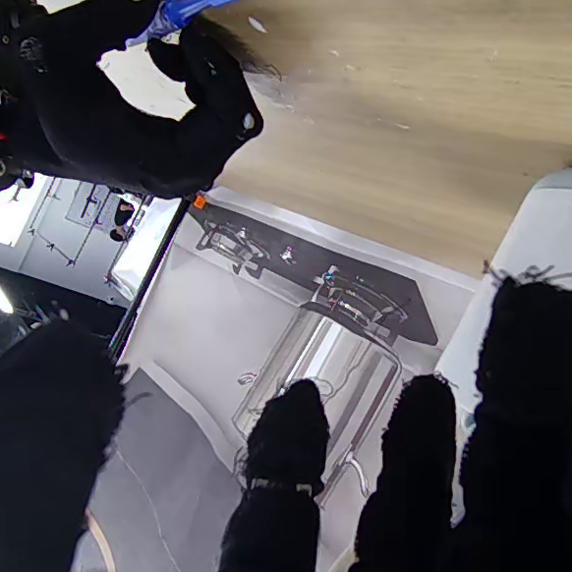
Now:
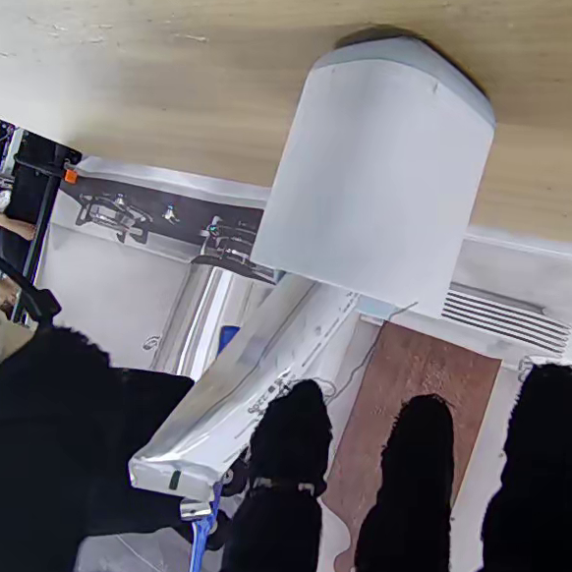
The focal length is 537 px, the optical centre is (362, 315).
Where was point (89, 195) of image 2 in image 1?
[214, 222]
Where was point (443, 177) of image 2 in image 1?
out of view
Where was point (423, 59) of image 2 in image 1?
out of view
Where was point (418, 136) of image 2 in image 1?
out of view
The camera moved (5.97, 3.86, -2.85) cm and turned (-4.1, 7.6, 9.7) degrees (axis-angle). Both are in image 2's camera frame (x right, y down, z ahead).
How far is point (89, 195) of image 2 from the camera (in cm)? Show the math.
Same point in image 1: (214, 222)
Lens distortion: small
Without the rotation = (214, 222) rotated by (4.1, -7.6, -9.7) degrees = (113, 211)
Disparity in x = 113 - 89 = 24 px
Pixels from centre = 113 - 362 = -249 px
Depth = (focal length × move right - pixels from centre × move ahead) / disparity = (537 × 5.97 - (-249) × (-2.85)) / 24 = (3205.89 - 709.65) / 24 = 2496.24 / 24 = 104.0 cm
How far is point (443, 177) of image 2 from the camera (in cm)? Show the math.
Same point in image 1: out of view, so can't triangulate
Estimated depth ≈ 24.4 cm
